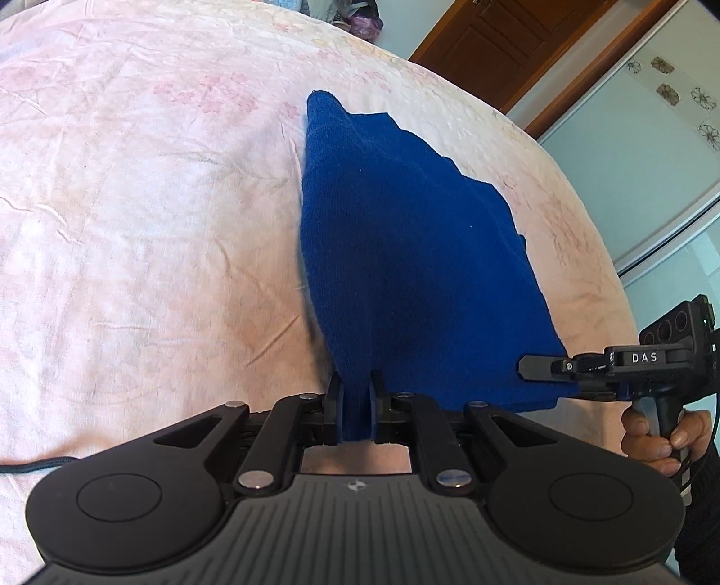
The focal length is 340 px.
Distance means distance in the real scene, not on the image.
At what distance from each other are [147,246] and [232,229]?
49 millimetres

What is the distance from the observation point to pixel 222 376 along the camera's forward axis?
13.9 cm

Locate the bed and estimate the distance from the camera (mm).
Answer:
(134, 202), 150 mm

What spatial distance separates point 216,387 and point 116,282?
0.070m

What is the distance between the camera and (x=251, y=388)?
0.470 ft

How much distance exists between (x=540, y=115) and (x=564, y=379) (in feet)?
4.688

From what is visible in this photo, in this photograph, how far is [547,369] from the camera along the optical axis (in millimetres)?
215

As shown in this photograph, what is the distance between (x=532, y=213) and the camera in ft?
1.404

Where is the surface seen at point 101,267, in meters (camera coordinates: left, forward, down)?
(0.123, 0.128, -0.015)

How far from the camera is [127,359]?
119 millimetres

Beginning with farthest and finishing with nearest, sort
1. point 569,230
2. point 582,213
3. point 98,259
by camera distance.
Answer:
1. point 582,213
2. point 569,230
3. point 98,259

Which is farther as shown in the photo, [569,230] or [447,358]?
[569,230]

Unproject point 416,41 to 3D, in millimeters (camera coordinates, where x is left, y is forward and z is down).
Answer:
(-395, 1704, -1688)

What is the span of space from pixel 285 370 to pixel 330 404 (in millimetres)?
57

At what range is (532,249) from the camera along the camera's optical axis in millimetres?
365

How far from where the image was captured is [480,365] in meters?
0.204

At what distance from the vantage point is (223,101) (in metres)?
0.222

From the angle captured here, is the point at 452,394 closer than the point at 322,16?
Yes

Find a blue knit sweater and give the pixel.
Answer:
[396, 234]
